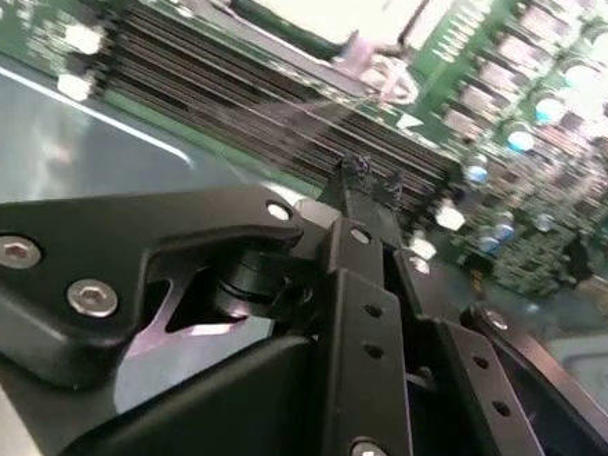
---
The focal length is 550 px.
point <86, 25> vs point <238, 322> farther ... point <86, 25>
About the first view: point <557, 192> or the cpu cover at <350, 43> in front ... the cpu cover at <350, 43>
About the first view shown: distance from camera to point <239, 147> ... 22.4 cm
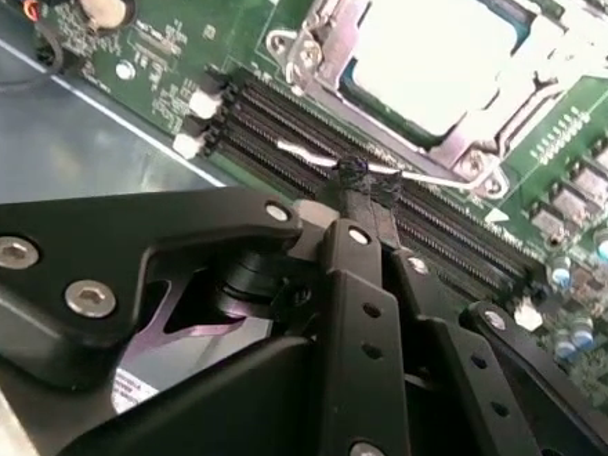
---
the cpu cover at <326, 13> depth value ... 18.1 cm
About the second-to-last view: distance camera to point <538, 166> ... 21.0 cm
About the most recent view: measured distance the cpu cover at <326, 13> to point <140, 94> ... 9.2 cm
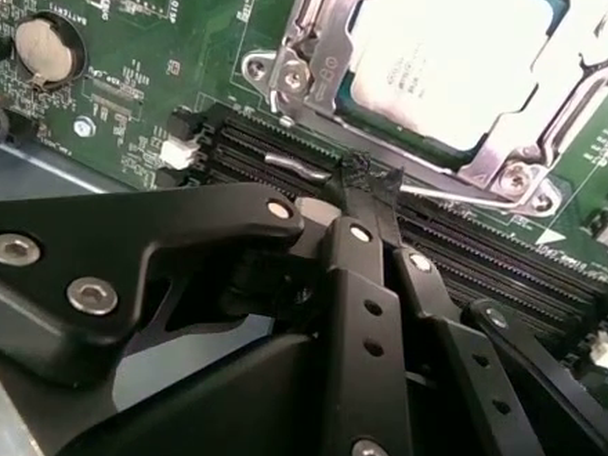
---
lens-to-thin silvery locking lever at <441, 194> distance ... 17.0 cm
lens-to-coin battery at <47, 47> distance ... 17.3 cm
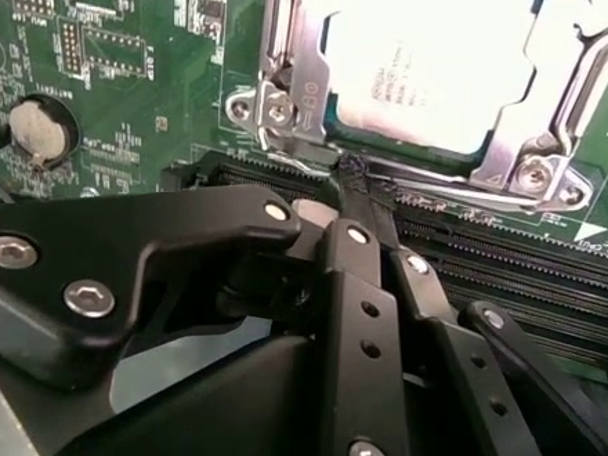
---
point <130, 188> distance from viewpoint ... 18.6 cm
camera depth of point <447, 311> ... 11.2 cm
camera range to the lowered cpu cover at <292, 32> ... 13.7 cm
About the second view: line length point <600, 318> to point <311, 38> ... 15.7 cm
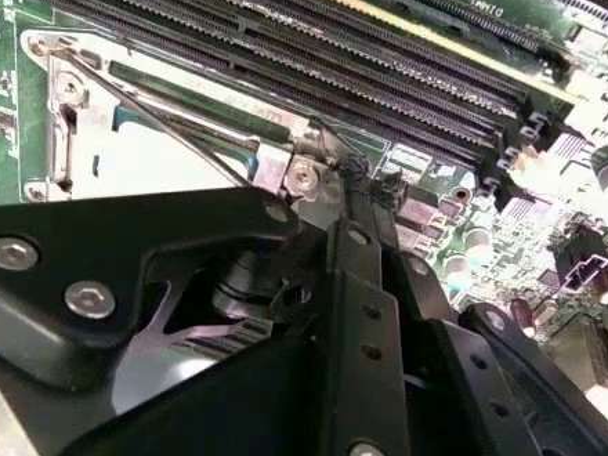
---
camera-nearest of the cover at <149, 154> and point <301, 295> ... point <301, 295>
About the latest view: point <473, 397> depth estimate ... 8.0 cm
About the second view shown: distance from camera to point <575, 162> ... 18.6 cm
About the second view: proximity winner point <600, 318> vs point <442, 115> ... point <442, 115>
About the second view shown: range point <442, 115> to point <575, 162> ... 4.9 cm
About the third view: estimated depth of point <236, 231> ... 10.0 cm
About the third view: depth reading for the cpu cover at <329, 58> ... 14.9 cm
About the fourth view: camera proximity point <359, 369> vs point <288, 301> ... point <359, 369>
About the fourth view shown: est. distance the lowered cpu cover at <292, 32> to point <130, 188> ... 8.2 cm
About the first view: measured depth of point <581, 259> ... 22.3 cm
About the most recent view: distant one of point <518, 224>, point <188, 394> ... point <518, 224>
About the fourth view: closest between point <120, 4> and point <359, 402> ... point <359, 402>
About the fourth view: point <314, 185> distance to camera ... 16.5 cm
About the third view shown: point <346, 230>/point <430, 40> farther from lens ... point <430, 40>
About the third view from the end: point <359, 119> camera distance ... 15.9 cm
